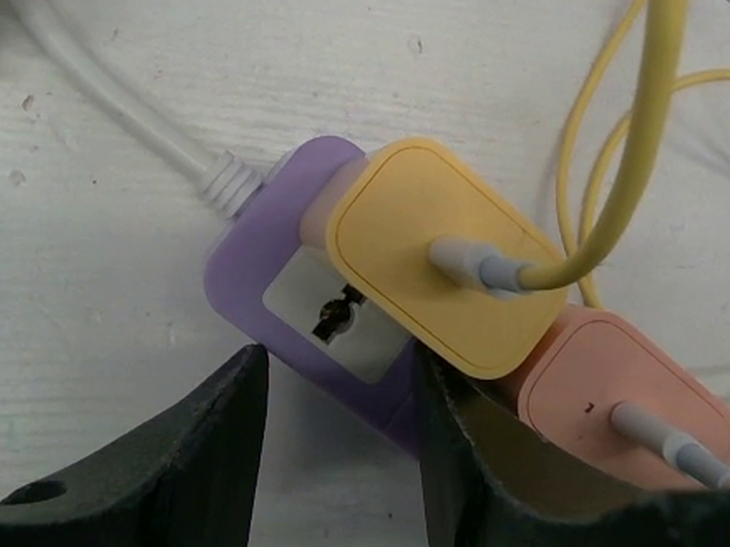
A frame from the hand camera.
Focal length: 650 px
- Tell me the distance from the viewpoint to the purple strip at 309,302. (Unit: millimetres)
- ~141 mm
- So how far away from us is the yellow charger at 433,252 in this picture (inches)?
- ~4 in
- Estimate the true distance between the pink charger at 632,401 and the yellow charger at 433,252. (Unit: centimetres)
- ~5 cm
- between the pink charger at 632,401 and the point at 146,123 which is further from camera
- The point at 146,123
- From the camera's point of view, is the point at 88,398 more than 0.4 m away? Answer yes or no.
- No
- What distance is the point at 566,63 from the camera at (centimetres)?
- ~19 cm
